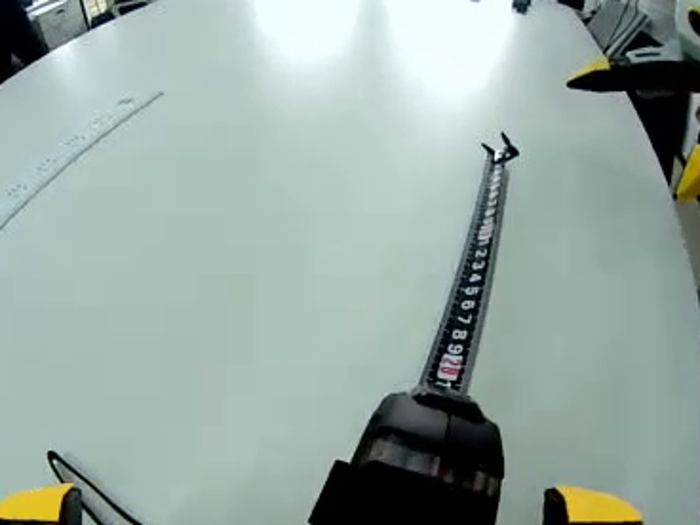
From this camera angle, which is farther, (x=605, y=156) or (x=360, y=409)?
(x=605, y=156)

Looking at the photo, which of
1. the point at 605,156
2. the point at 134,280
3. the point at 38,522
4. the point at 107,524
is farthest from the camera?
the point at 605,156

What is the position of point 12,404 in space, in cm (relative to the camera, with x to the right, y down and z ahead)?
(-19.6, 7.5, 16.0)

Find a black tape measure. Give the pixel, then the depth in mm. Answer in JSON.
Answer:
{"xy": [406, 505], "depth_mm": 82}

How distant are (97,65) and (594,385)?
0.767 metres

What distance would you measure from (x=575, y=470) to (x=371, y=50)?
1.741ft

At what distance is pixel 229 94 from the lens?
1.297 feet

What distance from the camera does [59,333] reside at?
0.638 feet

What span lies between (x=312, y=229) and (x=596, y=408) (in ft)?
0.664

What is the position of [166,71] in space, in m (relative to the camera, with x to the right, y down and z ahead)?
(-0.241, -0.267, 0.459)

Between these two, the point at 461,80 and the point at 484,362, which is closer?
the point at 484,362

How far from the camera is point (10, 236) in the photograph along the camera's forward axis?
25.1cm

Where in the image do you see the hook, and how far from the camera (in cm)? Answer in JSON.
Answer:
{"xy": [505, 155], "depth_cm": 31.4}

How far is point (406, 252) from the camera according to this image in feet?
0.808

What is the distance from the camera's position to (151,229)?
0.253 m

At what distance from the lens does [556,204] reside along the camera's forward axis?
11.53 inches

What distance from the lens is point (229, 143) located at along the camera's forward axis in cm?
32.4

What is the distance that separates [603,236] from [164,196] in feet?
1.116

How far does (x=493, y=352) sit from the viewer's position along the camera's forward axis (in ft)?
0.663
